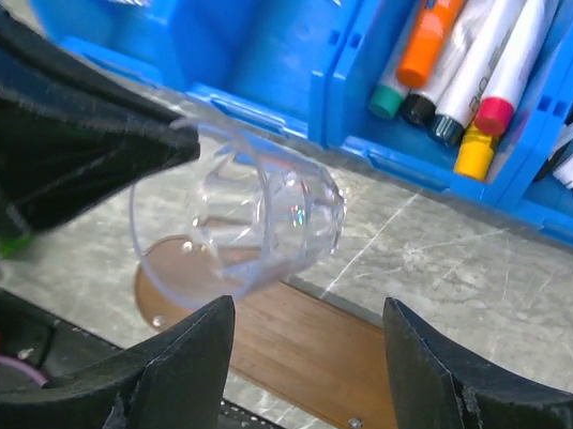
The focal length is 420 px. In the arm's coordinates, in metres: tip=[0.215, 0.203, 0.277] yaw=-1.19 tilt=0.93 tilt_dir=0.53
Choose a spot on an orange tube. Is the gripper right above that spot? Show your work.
Orange tube: pixel (435, 20)
Spot straight below the gripper: (372, 284)
Error right in the picture ≈ 0.060 m
Error up in the picture ≈ 0.228 m
Picture right, in the arm's axes = (cos(yaw), sin(yaw)) = (cos(-1.19), sin(-1.19)) = (0.372, -0.928)
Picture up, in the arm's axes = (-sin(yaw), cos(yaw)) = (0.928, 0.372)
Move = error right · picture right + error up · picture up = 0.060 · (0.372, -0.928) + 0.228 · (0.928, 0.372) = (0.234, 0.029) m
New position = tip + move = (0.215, 0.203) + (0.234, 0.029) = (0.449, 0.232) m
Distance to move = √(0.234² + 0.029²) = 0.236 m
Lined up (within 0.02 m)? 0.236 ≥ 0.02, so no
